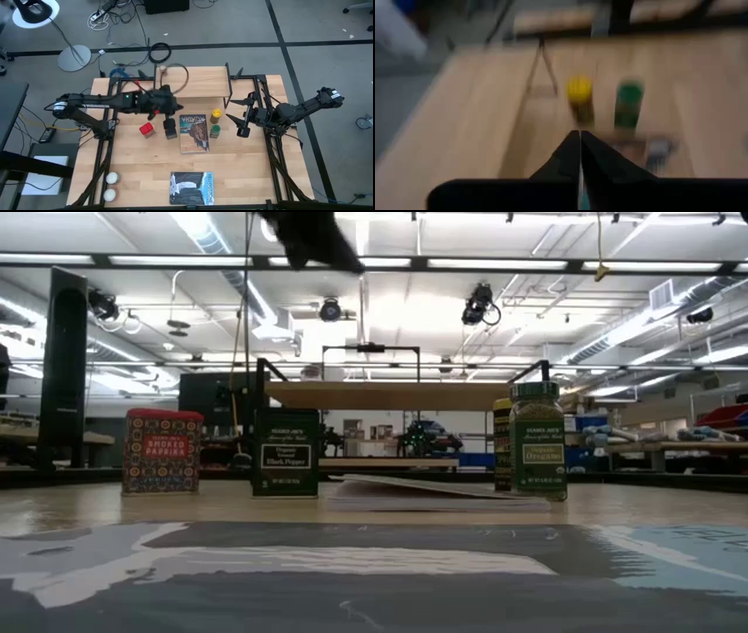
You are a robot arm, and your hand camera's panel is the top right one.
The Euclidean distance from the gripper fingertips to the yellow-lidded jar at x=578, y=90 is twenty-three centimetres.
